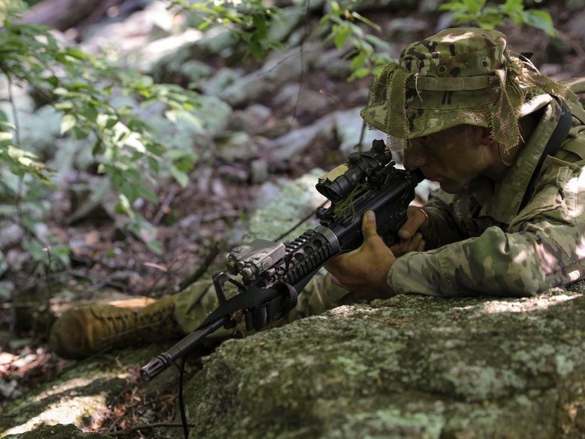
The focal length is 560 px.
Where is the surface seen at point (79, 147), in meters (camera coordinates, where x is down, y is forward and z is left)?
(-1.09, 8.44, 3.25)

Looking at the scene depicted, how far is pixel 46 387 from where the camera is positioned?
12.3ft

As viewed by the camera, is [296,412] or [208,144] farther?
[208,144]

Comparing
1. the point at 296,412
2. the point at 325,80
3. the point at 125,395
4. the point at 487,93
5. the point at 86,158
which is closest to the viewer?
the point at 296,412

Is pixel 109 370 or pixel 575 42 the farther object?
pixel 575 42

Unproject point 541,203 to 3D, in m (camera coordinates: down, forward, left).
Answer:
(-0.07, 2.52, -1.10)

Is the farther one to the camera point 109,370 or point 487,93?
point 109,370

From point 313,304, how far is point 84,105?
79.3 inches

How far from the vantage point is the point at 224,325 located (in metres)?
2.36

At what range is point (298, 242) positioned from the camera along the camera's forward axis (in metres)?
2.59

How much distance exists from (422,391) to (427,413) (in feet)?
0.39

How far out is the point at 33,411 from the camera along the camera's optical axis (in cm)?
335

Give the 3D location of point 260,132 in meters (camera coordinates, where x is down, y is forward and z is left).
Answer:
(-1.34, 8.59, 0.49)

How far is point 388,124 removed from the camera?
2.86 m

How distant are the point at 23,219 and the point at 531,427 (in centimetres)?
485

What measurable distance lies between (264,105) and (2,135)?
6516 millimetres

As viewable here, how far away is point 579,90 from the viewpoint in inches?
125

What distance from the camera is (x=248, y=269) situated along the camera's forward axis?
2.28 meters

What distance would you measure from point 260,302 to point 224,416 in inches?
22.3

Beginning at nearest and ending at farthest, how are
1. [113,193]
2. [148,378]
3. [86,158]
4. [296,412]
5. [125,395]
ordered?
[296,412] → [148,378] → [125,395] → [113,193] → [86,158]

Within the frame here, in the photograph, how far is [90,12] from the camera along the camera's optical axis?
557 inches

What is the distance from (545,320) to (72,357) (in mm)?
3159

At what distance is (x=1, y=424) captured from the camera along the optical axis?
3.36m
